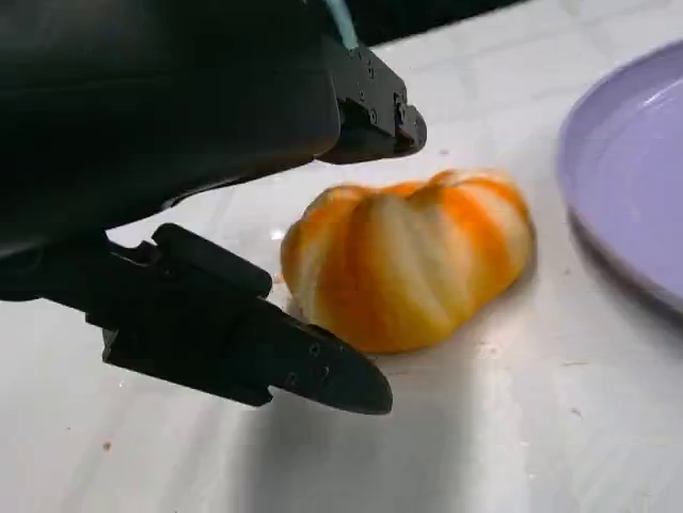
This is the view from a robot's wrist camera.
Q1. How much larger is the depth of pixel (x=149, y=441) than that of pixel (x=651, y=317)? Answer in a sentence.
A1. Pixel (x=149, y=441) is farther from the camera than pixel (x=651, y=317) by 1.4 inches.

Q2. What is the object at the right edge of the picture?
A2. A light purple plate

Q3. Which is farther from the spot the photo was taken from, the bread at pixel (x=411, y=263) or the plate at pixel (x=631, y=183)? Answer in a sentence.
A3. Measured from the camera, the farther of the bread at pixel (x=411, y=263) and the plate at pixel (x=631, y=183) is the plate.

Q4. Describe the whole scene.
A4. A black robotic gripper reaches in from the left with its two fingers open near an orange-and-cream striped item that looks like a bread roll. The item rests on a white surface with a few small specks on it. Part of a light purple plate is visible on the right.

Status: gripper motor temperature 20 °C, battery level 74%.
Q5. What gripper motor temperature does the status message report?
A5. The gripper motor temperature is 20 °C.

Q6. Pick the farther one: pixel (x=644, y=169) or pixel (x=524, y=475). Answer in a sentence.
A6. As for pixel (x=644, y=169) and pixel (x=524, y=475), the farther away is pixel (x=644, y=169).

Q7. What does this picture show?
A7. A black gripper is open beside a striped, bread-like item on a white surface, with a purple plate partly in view.

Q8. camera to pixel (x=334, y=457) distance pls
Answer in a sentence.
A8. Pixel (x=334, y=457) is at a depth of 5.9 inches.

